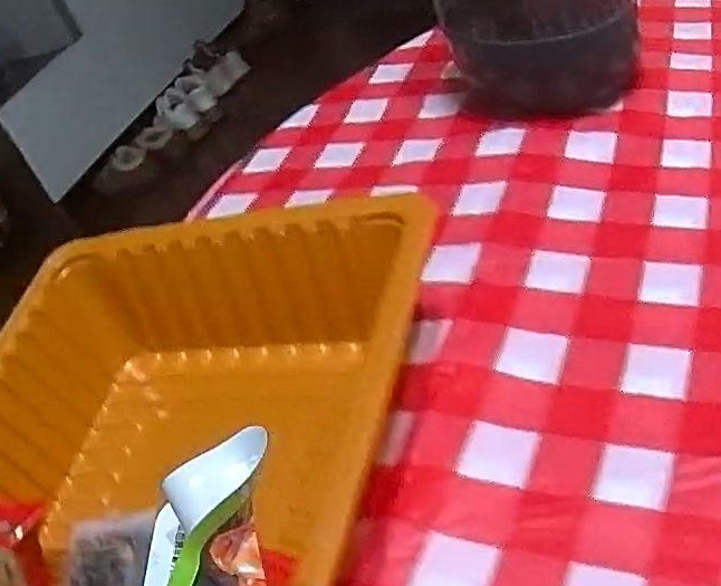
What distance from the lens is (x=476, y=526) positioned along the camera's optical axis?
0.311m

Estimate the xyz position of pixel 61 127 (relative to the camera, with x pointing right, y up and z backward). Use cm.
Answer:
(-80.5, 48.5, -220.0)

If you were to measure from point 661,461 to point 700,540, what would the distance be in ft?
0.128

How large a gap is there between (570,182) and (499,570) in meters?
0.239

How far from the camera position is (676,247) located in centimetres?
39.7

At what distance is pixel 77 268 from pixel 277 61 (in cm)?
237.5

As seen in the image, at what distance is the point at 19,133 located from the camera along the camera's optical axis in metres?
2.071

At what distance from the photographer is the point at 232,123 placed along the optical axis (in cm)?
243.0

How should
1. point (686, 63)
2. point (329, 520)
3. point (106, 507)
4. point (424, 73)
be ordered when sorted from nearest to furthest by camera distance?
point (329, 520), point (106, 507), point (686, 63), point (424, 73)

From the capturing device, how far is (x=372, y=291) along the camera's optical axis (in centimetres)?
39.3

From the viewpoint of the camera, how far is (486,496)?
0.320m

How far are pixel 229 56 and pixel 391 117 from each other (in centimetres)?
221.5

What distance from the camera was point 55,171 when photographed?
219.2 cm

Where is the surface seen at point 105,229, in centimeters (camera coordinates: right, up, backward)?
(-68.2, 18.5, -219.5)

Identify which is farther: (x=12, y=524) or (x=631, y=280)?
(x=631, y=280)

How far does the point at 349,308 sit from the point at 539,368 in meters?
0.096

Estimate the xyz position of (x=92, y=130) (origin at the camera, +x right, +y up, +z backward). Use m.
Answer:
(-0.753, 0.493, -2.311)

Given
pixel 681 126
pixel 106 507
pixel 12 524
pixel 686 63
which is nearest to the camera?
pixel 12 524

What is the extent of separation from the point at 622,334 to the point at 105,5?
2.313 m

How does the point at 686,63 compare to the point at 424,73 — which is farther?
the point at 424,73

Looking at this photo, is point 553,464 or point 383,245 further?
point 383,245

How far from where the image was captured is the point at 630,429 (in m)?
0.325

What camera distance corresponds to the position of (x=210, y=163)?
228.8 centimetres
